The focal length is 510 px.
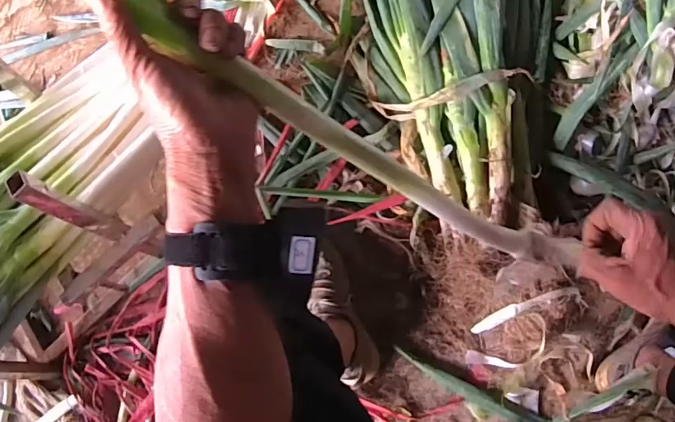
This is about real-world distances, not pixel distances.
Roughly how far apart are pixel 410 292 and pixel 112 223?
488 millimetres

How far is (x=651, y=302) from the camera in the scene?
1.147 ft

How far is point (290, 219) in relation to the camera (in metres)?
0.326

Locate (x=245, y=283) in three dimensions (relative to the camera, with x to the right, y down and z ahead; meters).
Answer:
(-0.058, 0.047, 0.316)

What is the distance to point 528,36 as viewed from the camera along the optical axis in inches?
31.86

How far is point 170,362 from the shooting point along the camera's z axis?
1.003 ft

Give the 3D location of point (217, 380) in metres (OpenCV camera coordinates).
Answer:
(-0.074, 0.108, 0.300)

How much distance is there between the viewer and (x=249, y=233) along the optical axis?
31.5cm

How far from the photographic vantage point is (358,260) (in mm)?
894

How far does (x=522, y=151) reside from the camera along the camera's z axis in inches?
30.91

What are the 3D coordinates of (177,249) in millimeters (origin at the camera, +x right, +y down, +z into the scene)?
(-101, 27, 311)

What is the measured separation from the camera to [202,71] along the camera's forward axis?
330mm

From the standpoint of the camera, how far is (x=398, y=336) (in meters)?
0.839
